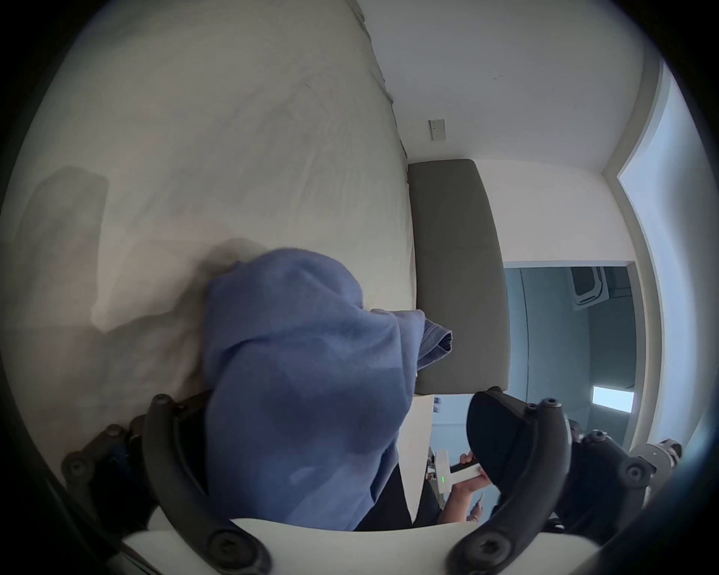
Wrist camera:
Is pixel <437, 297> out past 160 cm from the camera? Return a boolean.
False
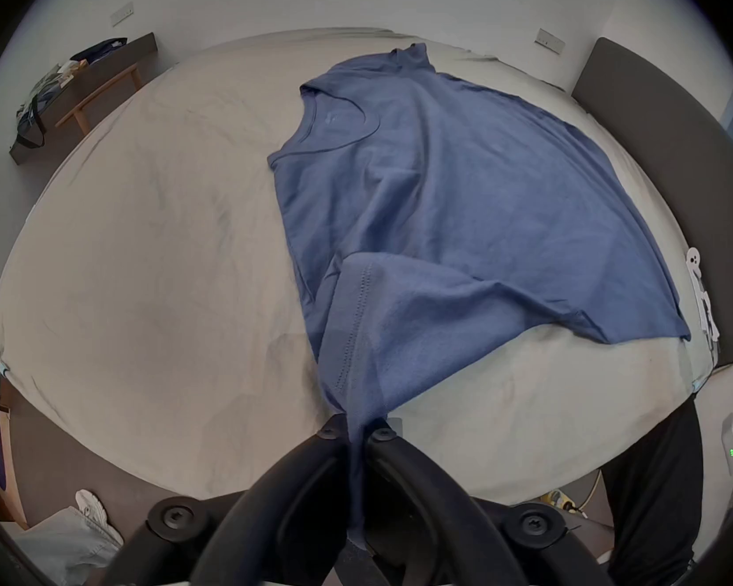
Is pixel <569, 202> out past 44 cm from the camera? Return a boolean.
False
